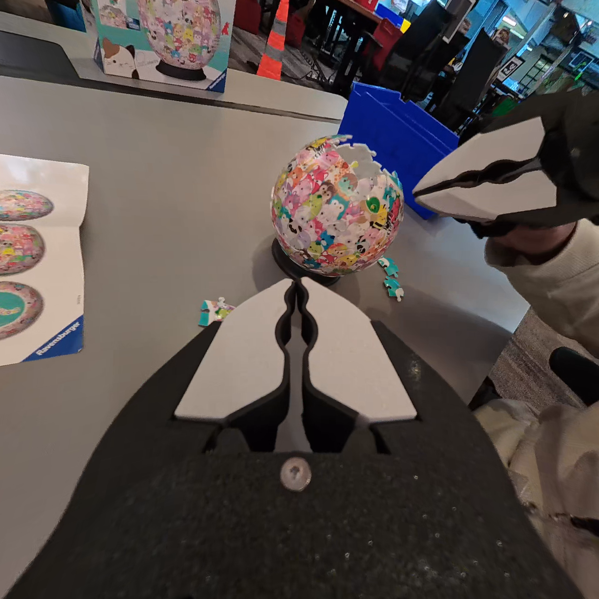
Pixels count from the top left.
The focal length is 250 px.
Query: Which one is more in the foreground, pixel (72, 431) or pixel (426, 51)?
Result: I'd say pixel (72, 431).
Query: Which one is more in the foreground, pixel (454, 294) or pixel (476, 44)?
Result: I'd say pixel (454, 294).
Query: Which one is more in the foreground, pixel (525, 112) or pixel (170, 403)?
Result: I'd say pixel (170, 403).
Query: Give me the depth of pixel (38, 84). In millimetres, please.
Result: Pixel (38, 84) sits about 297 mm away.
